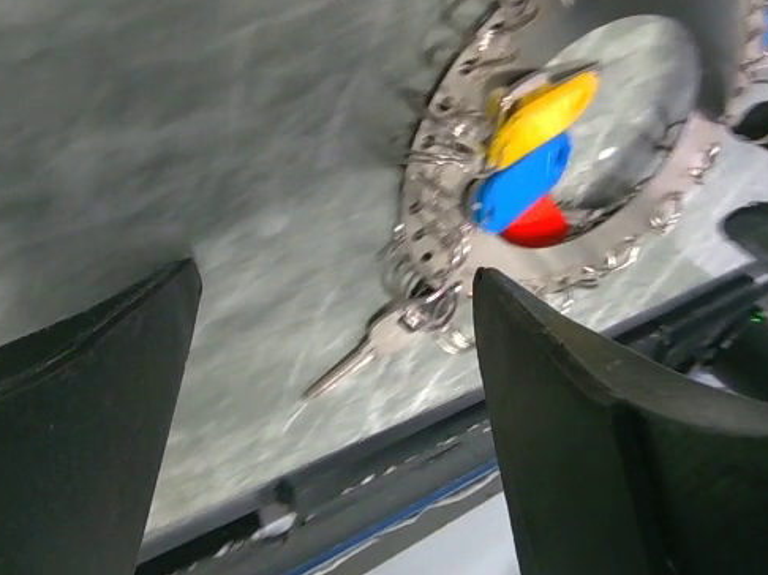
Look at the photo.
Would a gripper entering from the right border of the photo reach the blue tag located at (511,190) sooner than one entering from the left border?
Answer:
yes
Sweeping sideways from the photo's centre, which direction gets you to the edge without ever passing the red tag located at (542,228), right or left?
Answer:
left
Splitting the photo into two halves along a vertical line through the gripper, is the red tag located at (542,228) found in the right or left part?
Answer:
right
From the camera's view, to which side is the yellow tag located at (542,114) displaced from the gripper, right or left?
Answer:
right
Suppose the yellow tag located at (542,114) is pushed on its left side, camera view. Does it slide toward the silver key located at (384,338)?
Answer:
no
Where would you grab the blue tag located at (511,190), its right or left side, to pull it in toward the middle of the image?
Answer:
left
